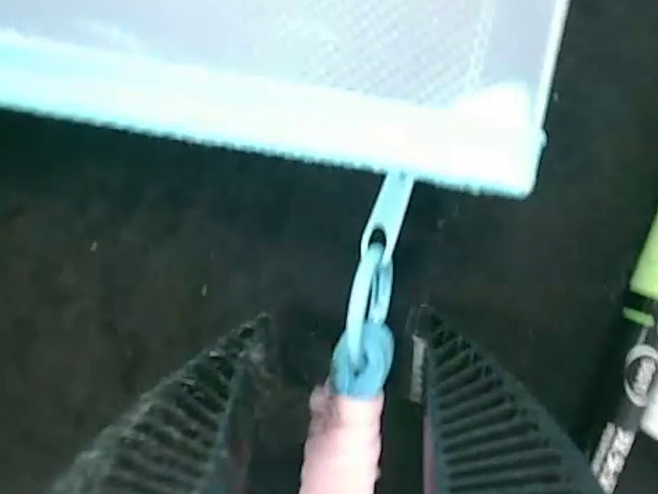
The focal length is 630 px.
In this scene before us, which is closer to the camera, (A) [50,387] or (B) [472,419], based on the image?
(B) [472,419]

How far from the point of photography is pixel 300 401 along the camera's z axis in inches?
5.34

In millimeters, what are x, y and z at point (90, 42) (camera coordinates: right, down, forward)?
(-46, -39, 122)

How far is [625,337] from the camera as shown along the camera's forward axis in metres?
0.132

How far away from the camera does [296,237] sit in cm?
13.1

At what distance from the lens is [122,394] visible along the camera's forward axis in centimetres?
13.2

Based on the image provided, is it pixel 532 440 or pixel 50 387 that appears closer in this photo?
pixel 532 440

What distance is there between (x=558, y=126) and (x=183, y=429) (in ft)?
0.311

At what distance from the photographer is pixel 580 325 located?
13.7 cm

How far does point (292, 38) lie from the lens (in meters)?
0.125

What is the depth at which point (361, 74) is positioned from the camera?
12.7cm

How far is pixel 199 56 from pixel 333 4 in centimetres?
2.8

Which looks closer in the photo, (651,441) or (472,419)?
(472,419)

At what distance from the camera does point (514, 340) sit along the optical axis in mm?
137

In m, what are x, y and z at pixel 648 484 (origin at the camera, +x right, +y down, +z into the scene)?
(0.072, 0.054, 0.142)

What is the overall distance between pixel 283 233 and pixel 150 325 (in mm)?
34

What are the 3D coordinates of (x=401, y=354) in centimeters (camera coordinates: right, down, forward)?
(1.6, 2.3, 13.6)

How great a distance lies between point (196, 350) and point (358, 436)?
0.039m

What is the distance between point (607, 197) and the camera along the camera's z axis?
0.134 m

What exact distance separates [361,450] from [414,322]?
2.9cm

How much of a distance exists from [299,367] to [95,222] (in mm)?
51
